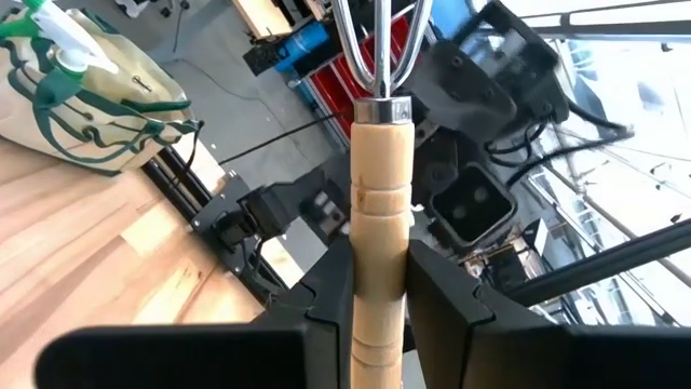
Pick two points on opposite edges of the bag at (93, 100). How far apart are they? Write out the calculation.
Real span ≈ 16.9 cm
Endpoints: (71, 162), (117, 34)
Span in the image = √((117 − 71)² + (162 − 34)²) = 136 px
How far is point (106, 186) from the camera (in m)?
0.489
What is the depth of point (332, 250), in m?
0.096
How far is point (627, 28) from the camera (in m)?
1.890
